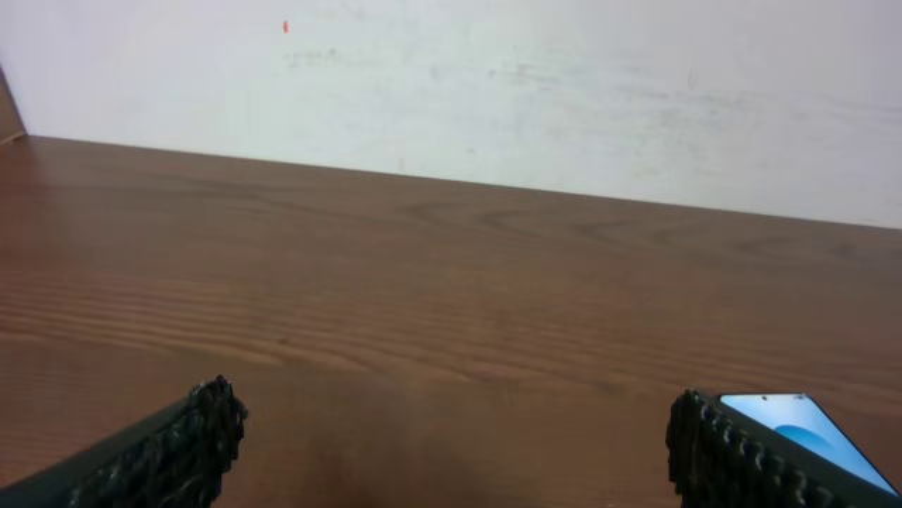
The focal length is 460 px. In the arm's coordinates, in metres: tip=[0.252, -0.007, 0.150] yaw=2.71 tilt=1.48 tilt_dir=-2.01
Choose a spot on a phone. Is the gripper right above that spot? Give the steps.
Phone: at (787, 414)
Where the gripper would land: below the image
Gap right in the image ≈ 0.249 m
Gap up in the image ≈ 0.148 m
Image right, in the arm's axes = (cos(yaw), sin(yaw)) = (cos(2.71), sin(2.71)) = (-0.908, 0.418)
Image up, in the arm's axes = (-sin(yaw), cos(yaw)) = (-0.418, -0.908)
Move = gap right × image right + gap up × image up = 0.249 × (-0.908, 0.418) + 0.148 × (-0.418, -0.908) = (-0.288, -0.030) m
Target = tip + move = (0.252, -0.007) + (-0.288, -0.030) = (-0.036, -0.037) m
Distance to move = √((-0.288)² + (-0.030)²) = 0.290 m
Lined up (within 0.02 m)? 0.290 ≥ 0.02, so no
